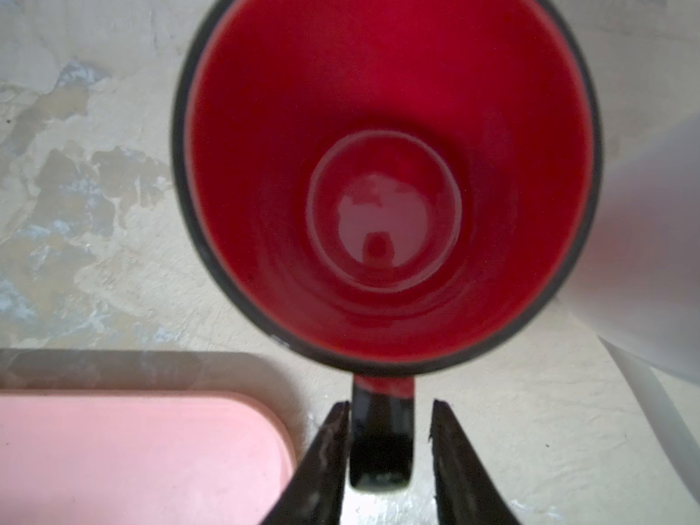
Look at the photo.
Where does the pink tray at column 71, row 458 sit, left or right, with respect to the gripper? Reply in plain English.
Relative to my fingers, the pink tray at column 71, row 458 is on my left.
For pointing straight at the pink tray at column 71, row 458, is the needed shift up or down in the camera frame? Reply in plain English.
In the wrist camera image, pointing straight at the pink tray at column 71, row 458 requires the gripper to move down.
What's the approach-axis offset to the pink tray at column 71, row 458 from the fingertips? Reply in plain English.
The forward distance from the fingertips along the gripper's pointing direction to the pink tray at column 71, row 458 is 20 mm.
